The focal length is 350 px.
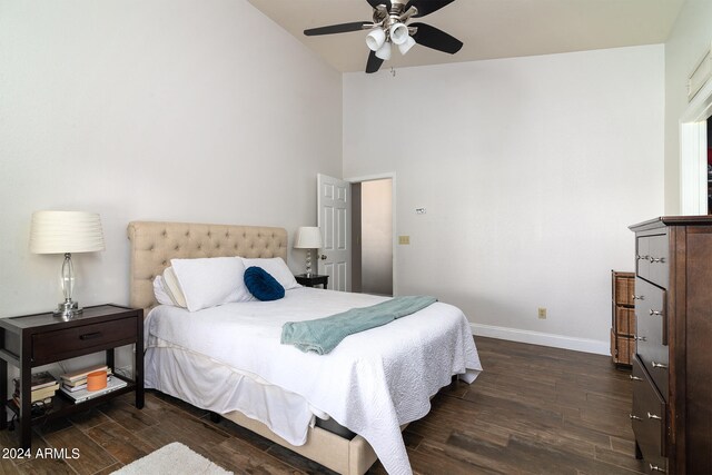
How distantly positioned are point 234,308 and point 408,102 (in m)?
3.48

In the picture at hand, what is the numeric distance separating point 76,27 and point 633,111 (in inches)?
188

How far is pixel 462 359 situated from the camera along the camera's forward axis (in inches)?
97.1

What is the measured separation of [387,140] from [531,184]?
1.91m

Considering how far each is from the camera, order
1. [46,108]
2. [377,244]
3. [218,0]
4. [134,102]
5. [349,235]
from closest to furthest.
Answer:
[46,108]
[134,102]
[218,0]
[349,235]
[377,244]

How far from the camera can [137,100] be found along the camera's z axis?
2648 millimetres

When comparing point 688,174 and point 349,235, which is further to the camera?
point 349,235

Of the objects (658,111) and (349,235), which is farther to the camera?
(349,235)

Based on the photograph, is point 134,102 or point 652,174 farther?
point 652,174

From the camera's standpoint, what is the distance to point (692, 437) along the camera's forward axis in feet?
3.67

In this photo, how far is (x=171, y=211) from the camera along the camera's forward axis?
2.90 metres

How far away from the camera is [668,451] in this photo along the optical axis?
3.90 ft

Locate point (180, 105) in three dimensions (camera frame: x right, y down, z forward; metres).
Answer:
(-1.50, -1.13, 2.95)

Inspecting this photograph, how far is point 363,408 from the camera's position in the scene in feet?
5.08

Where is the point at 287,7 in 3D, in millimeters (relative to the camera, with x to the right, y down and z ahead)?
(-692, -2329, 3494)

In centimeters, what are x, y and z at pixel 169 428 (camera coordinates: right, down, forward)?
(-110, 113, 204)

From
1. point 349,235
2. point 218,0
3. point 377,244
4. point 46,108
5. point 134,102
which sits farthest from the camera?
point 377,244

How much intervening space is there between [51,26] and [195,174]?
4.22 ft

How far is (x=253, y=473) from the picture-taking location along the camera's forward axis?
5.45 feet

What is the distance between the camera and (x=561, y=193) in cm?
374

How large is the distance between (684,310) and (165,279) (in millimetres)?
2920

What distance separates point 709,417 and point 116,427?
2752 mm

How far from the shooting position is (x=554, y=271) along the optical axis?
3766mm
